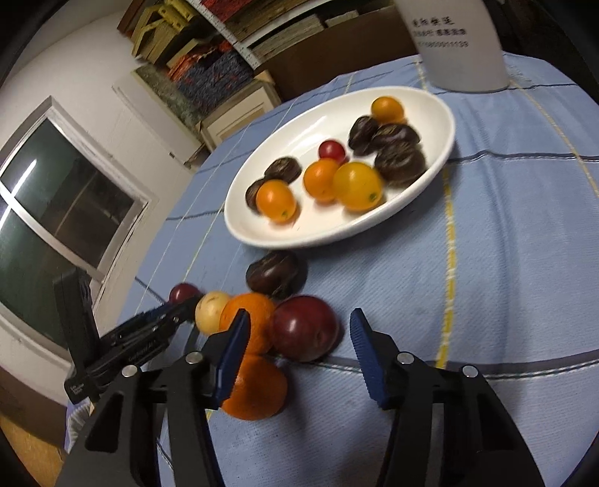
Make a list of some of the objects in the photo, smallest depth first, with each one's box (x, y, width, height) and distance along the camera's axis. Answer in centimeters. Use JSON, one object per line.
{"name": "orange fruit", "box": [222, 355, 66, 65], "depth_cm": 11.4}
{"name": "small dark red fruit", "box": [271, 295, 68, 67], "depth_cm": 11.7}
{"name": "dark brown dried date", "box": [374, 142, 52, 44], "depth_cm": 14.4}
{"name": "orange fruit", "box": [219, 293, 56, 61], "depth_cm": 14.4}
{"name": "orange fruit", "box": [333, 162, 50, 50], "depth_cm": 14.7}
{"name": "dark brown dried date", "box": [246, 250, 61, 50], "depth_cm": 15.8}
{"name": "dark brown dried date", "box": [371, 123, 49, 28], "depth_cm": 17.3}
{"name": "orange fruit", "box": [303, 158, 37, 45], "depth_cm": 17.4}
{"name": "orange fruit", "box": [371, 96, 34, 28], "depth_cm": 19.1}
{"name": "dark brown dried date", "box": [348, 116, 30, 41], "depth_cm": 19.2}
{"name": "orange fruit", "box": [256, 179, 41, 44], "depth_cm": 19.6}
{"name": "red cherry tomato", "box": [318, 139, 29, 25], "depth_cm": 20.5}
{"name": "dark brown dried date", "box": [245, 177, 28, 37], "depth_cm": 23.8}
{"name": "dark brown dried date", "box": [264, 157, 38, 27], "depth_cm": 24.2}
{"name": "white plate", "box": [224, 86, 231, 163], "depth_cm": 29.8}

